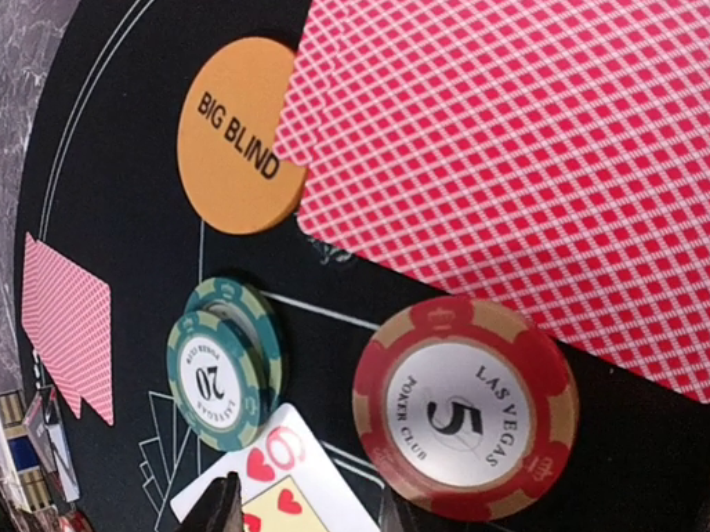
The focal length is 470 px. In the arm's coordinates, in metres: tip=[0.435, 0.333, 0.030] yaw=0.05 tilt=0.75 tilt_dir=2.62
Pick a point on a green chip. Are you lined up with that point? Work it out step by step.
Green chip: at (224, 361)
Going straight down, the gripper lands at: (346, 475)
Gap right in the picture ~ -0.033 m
Gap up in the picture ~ 0.024 m
Picture right, in the arm's axes = (cos(yaw), sin(yaw)) = (cos(0.05), sin(0.05)) = (0.999, 0.050)
Picture up, in the arm's axes = (-sin(yaw), cos(yaw)) = (-0.050, 0.999)
Move = gap right * picture right + gap up * picture up = -0.033 * (0.999, 0.050) + 0.024 * (-0.050, 0.999) = (-0.034, 0.022) m
New position = tip + move = (0.435, 0.333) + (-0.034, 0.022) = (0.401, 0.355) m
Length of the move = sqrt((-0.034)**2 + 0.022**2) = 0.040 m
Lined up (within 0.02 m)? 0.040 >= 0.02, so no
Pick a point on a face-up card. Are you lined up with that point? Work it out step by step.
Face-up card: at (285, 513)
Going straight down, the gripper lands at: (346, 475)
Gap right in the picture ~ -0.020 m
Gap up in the picture ~ -0.020 m
Picture right, in the arm's axes = (cos(yaw), sin(yaw)) = (cos(0.05), sin(0.05)) = (0.999, 0.050)
Picture up, in the arm's axes = (-sin(yaw), cos(yaw)) = (-0.050, 0.999)
Move = gap right * picture right + gap up * picture up = -0.020 * (0.999, 0.050) + (-0.020) * (-0.050, 0.999) = (-0.019, -0.021) m
New position = tip + move = (0.435, 0.333) + (-0.019, -0.021) = (0.416, 0.312) m
Length of the move = sqrt((-0.019)**2 + (-0.021)**2) = 0.028 m
Lined up (within 0.02 m)? 0.028 >= 0.02, so no
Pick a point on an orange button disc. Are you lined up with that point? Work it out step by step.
Orange button disc: at (245, 133)
Going straight down, the gripper lands at: (346, 475)
Gap right in the picture ~ -0.025 m
Gap up in the picture ~ 0.080 m
Picture right, in the arm's axes = (cos(yaw), sin(yaw)) = (cos(0.05), sin(0.05)) = (0.999, 0.050)
Picture up, in the arm's axes = (-sin(yaw), cos(yaw)) = (-0.050, 0.999)
Move = gap right * picture right + gap up * picture up = -0.025 * (0.999, 0.050) + 0.080 * (-0.050, 0.999) = (-0.029, 0.079) m
New position = tip + move = (0.435, 0.333) + (-0.029, 0.079) = (0.406, 0.412) m
Length of the move = sqrt((-0.029)**2 + 0.079**2) = 0.084 m
Lined up (within 0.02 m)? 0.084 >= 0.02, so no
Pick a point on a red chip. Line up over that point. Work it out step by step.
Red chip: at (463, 409)
Going straight down, the gripper lands at: (346, 475)
Gap right in the picture ~ 0.031 m
Gap up in the picture ~ 0.027 m
Picture right, in the arm's axes = (cos(yaw), sin(yaw)) = (cos(0.05), sin(0.05)) = (0.999, 0.050)
Picture up, in the arm's axes = (-sin(yaw), cos(yaw)) = (-0.050, 0.999)
Move = gap right * picture right + gap up * picture up = 0.031 * (0.999, 0.050) + 0.027 * (-0.050, 0.999) = (0.030, 0.029) m
New position = tip + move = (0.435, 0.333) + (0.030, 0.029) = (0.465, 0.362) m
Length of the move = sqrt(0.030**2 + 0.029**2) = 0.042 m
Lined up already (within 0.02 m)? 0.042 >= 0.02, so no
